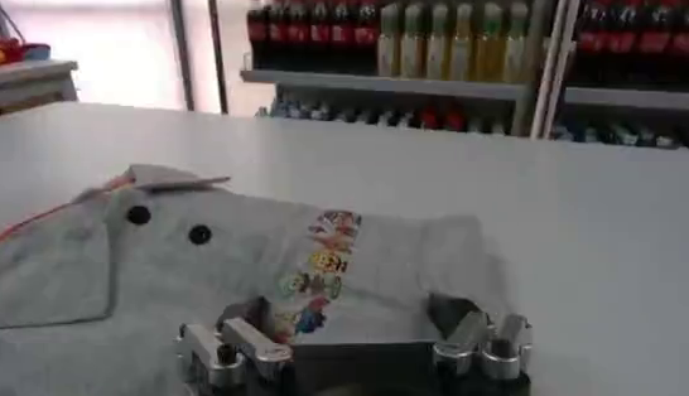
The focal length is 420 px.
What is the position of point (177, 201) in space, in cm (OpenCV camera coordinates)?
(-12.9, 0.3, 32.0)

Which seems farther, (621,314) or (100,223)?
(100,223)

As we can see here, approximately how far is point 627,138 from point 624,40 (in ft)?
0.86

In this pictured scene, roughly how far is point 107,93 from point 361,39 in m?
1.84

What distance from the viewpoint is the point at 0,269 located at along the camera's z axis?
0.26 metres

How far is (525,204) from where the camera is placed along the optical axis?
0.36 meters

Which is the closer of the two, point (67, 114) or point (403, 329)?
point (403, 329)

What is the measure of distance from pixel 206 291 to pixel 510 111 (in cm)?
133.8

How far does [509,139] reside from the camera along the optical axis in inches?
20.60

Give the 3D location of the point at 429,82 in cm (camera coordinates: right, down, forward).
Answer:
(24.9, -33.7, 124.8)

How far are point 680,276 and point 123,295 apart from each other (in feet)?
1.15

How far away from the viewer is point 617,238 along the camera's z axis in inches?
12.19

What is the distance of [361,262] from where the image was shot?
0.27m

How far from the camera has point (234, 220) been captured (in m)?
0.30

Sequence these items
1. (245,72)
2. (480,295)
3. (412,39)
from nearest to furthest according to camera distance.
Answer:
(480,295) < (412,39) < (245,72)

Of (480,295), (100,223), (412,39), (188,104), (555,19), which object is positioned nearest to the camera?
(480,295)

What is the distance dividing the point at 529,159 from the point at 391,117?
1004 millimetres

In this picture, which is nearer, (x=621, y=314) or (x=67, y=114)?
(x=621, y=314)

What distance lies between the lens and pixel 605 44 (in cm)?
111.6

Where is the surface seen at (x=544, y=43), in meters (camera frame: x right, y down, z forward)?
(0.514, -0.396, 1.096)

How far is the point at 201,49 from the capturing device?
213.8cm

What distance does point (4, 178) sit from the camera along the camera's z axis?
1.339 ft

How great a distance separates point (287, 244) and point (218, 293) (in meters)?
0.06
